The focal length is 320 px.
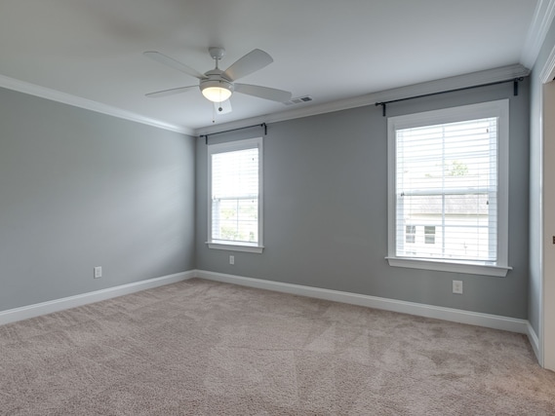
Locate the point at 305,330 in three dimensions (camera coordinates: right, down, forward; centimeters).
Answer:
(27, 119, 308)

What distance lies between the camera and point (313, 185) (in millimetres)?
4202

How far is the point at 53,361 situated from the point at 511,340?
3.82 m

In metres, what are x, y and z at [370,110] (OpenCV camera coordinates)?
(1.09, -1.15, 3.79)

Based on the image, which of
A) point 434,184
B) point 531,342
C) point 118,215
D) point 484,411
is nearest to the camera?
point 484,411

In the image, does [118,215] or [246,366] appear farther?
[118,215]

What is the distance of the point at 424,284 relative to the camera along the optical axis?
3.47m

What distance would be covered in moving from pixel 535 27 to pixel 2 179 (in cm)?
488

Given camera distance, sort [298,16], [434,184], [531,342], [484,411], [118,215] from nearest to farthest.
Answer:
[484,411]
[298,16]
[531,342]
[434,184]
[118,215]

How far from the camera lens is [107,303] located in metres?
3.93

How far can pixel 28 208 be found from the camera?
3437 millimetres

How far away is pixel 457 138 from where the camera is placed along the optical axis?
3.27 metres

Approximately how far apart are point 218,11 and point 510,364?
3319mm

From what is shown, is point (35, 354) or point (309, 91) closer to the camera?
point (35, 354)

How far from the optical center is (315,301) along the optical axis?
4.01 meters

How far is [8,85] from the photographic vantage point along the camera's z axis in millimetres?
3258

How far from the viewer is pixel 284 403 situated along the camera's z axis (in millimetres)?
1930

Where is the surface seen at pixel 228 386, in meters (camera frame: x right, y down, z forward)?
(-0.32, 1.18, 2.11)

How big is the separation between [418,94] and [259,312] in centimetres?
296

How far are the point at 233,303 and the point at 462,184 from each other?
288 centimetres

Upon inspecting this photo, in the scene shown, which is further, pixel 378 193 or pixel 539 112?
pixel 378 193

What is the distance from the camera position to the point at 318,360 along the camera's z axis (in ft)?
8.13

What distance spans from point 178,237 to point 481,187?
418cm
